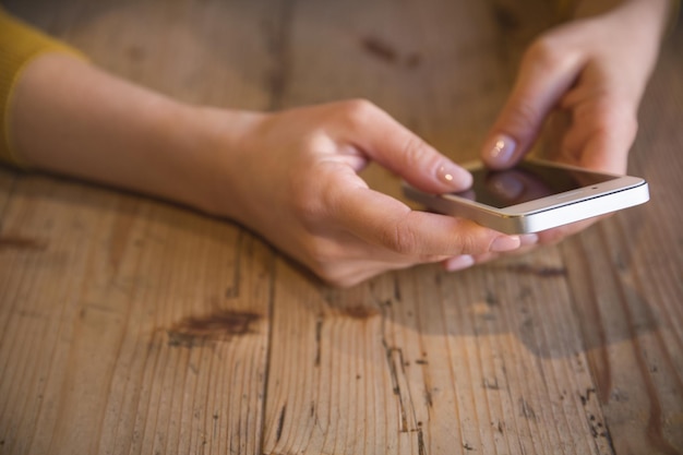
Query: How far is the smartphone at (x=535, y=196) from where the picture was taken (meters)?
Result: Approximately 0.398 meters.
